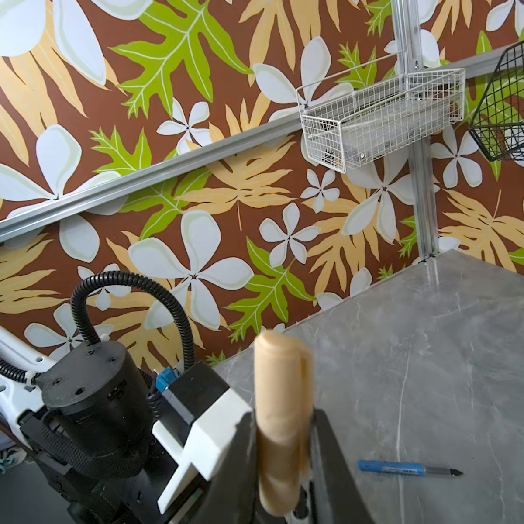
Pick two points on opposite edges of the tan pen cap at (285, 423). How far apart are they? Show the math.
Real size ≈ 1.5 cm
Endpoints: (256, 424), (311, 423)
Size in the image = √((311 − 256)² + (424 − 423)²) = 55 px
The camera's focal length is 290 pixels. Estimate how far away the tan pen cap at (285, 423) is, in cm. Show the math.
Depth = focal length × real size / size in the image = 290 × 1.5 / 55 = 7.9 cm
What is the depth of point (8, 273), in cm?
53.8
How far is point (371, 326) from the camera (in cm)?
61.6
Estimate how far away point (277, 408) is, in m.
0.079
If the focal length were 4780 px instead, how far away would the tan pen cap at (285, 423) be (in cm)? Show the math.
Depth = focal length × real size / size in the image = 4780 × 1.5 / 55 = 130.4 cm
